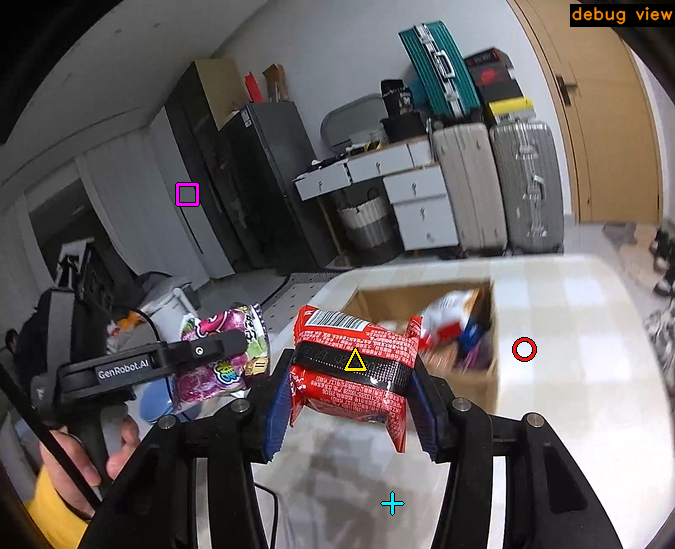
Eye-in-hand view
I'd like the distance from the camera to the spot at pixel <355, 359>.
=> 0.10 meters
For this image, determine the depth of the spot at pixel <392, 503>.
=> 0.20 meters
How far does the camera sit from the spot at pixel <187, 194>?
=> 2.59 meters
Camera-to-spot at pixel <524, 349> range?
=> 0.30 meters
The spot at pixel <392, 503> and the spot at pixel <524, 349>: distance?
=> 0.26 meters
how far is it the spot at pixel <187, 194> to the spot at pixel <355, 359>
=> 3.42 meters
